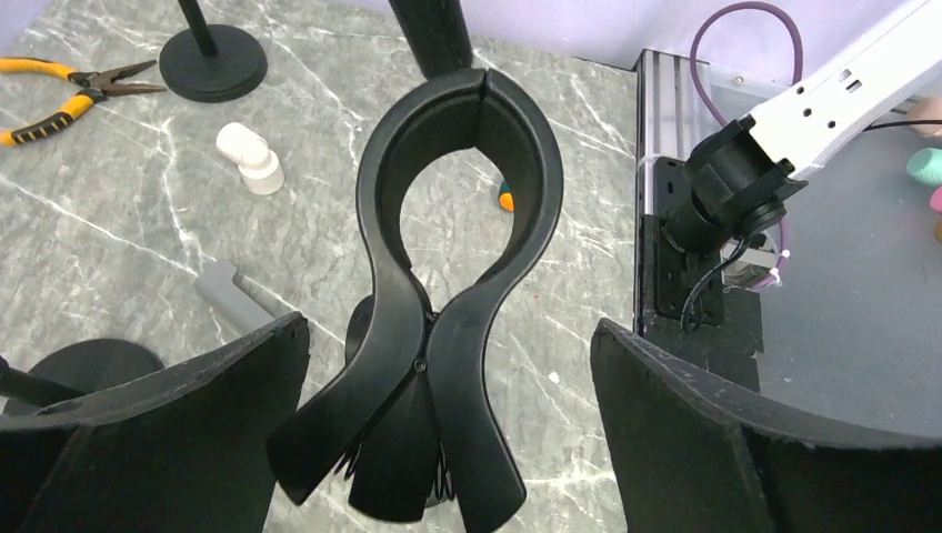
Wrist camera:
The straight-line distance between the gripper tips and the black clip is 5.3 cm.
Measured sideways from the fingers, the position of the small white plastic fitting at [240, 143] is 20.6 cm to the left.
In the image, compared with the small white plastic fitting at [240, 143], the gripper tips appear lower.
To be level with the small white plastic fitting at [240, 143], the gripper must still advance 28.1 cm.
